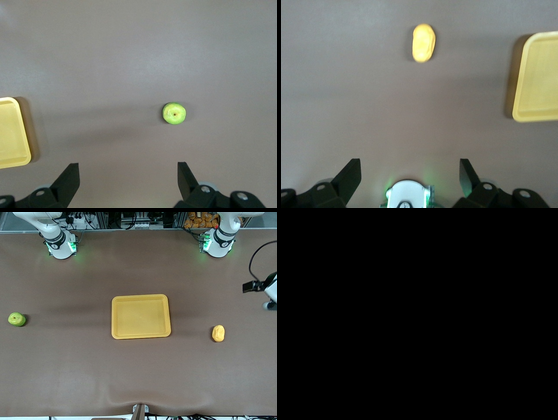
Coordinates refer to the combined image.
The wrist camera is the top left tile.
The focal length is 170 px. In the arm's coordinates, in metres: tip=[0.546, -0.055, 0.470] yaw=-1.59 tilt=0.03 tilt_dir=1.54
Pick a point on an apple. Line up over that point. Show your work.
Apple: at (174, 113)
Going straight down, the gripper lands at: (138, 106)
Offset right in the picture ≈ 0.122 m
Offset up in the picture ≈ -0.018 m
Picture right, in the arm's axes = (cos(yaw), sin(yaw)) = (cos(-1.59), sin(-1.59)) = (-0.019, -1.000)
Picture up, in the arm's axes = (-sin(yaw), cos(yaw)) = (1.000, -0.019)
Move = offset right * picture right + offset up * picture up = 0.122 * (-0.019, -1.000) + (-0.018) * (1.000, -0.019) = (-0.020, -0.122) m
New position = tip + move = (0.546, -0.055) + (-0.020, -0.122) = (0.526, -0.177) m
Distance to move = sqrt((-0.020)^2 + (-0.122)^2) = 0.124 m
Lined up before the move (within 0.02 m)? 0.124 >= 0.02, so no
